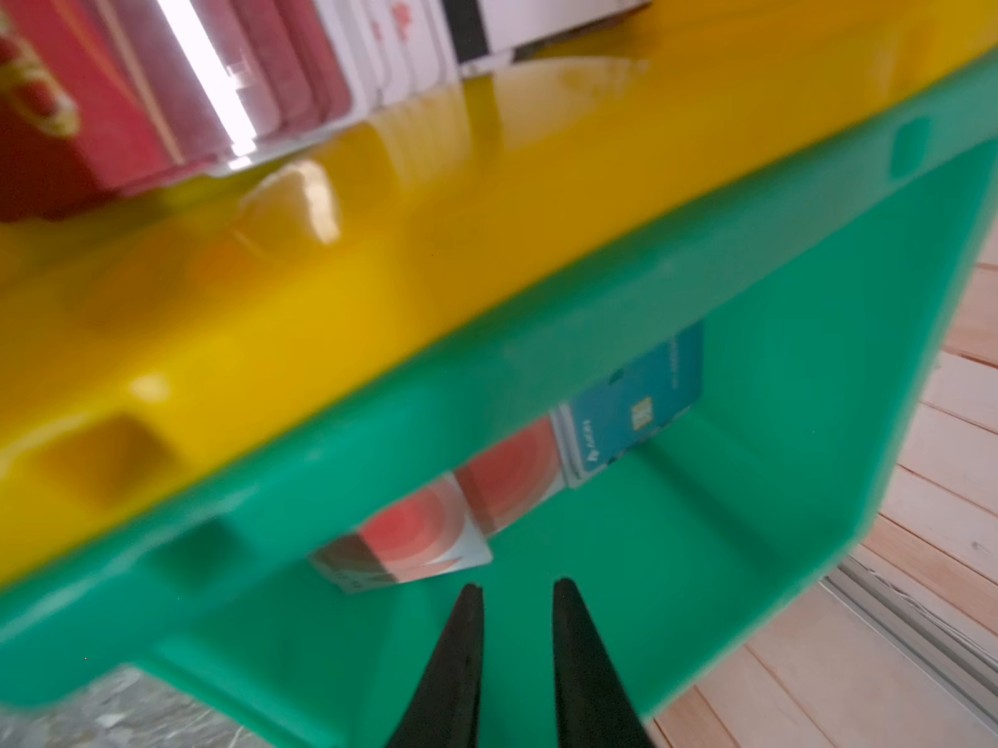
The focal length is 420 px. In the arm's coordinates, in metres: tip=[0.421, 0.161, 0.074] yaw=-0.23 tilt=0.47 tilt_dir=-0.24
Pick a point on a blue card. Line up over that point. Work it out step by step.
Blue card: pixel (638, 401)
Where the gripper would land: (453, 495)
Error right in the picture ≈ 0.064 m
Error up in the picture ≈ 0.015 m
Picture right, in the arm's axes = (cos(yaw), sin(yaw)) = (cos(-0.23), sin(-0.23)) = (0.974, -0.228)
Picture up, in the arm's axes = (-sin(yaw), cos(yaw)) = (0.228, 0.974)
Move = error right × picture right + error up × picture up = 0.064 × (0.974, -0.228) + 0.015 × (0.228, 0.974) = (0.066, 0.000) m
New position = tip + move = (0.421, 0.161) + (0.066, 0.000) = (0.487, 0.161) m
Distance to move = √(0.066² + 0.000²) = 0.066 m
Lined up to begin with (within 0.02 m)? 0.066 ≥ 0.02, so no
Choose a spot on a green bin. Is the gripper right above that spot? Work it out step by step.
Green bin: pixel (722, 518)
Where the gripper would land: (453, 495)
Error right in the picture ≈ 0.077 m
Error up in the picture ≈ -0.012 m
Picture right, in the arm's axes = (cos(yaw), sin(yaw)) = (cos(-0.23), sin(-0.23)) = (0.974, -0.228)
Picture up, in the arm's axes = (-sin(yaw), cos(yaw)) = (0.228, 0.974)
Move = error right × picture right + error up × picture up = 0.077 × (0.974, -0.228) + (-0.012) × (0.228, 0.974) = (0.072, -0.029) m
New position = tip + move = (0.421, 0.161) + (0.072, -0.029) = (0.493, 0.132) m
Distance to move = √(0.072² + (-0.029)²) = 0.078 m
Lined up (within 0.02 m)? 0.078 ≥ 0.02, so no
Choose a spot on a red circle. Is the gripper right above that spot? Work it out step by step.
Red circle: pixel (412, 550)
Where the gripper would land: (453, 495)
Error right in the picture ≈ -0.013 m
Error up in the picture ≈ -0.020 m
Picture right, in the arm's axes = (cos(yaw), sin(yaw)) = (cos(-0.23), sin(-0.23)) = (0.974, -0.228)
Picture up, in the arm's axes = (-sin(yaw), cos(yaw)) = (0.228, 0.974)
Move = error right × picture right + error up × picture up = -0.013 × (0.974, -0.228) + (-0.020) × (0.228, 0.974) = (-0.017, -0.017) m
New position = tip + move = (0.421, 0.161) + (-0.017, -0.017) = (0.404, 0.144) m
Distance to move = √((-0.017)² + (-0.017)²) = 0.024 m
Lined up (within 0.02 m)? 0.024 ≥ 0.02, so no
